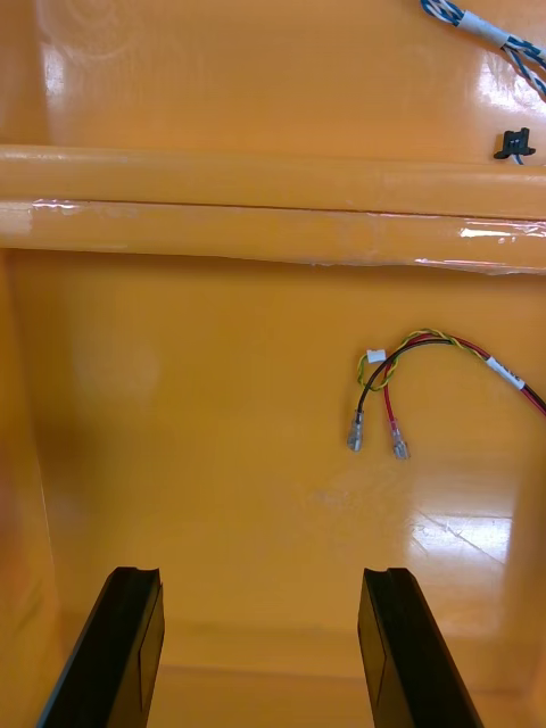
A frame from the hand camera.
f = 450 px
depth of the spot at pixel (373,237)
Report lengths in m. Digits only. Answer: 0.136
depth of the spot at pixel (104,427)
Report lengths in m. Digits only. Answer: 0.236
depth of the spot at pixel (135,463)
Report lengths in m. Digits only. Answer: 0.242
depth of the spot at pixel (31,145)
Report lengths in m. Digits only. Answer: 0.192
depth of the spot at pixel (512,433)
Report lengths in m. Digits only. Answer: 0.228
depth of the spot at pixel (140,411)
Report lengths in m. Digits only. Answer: 0.232
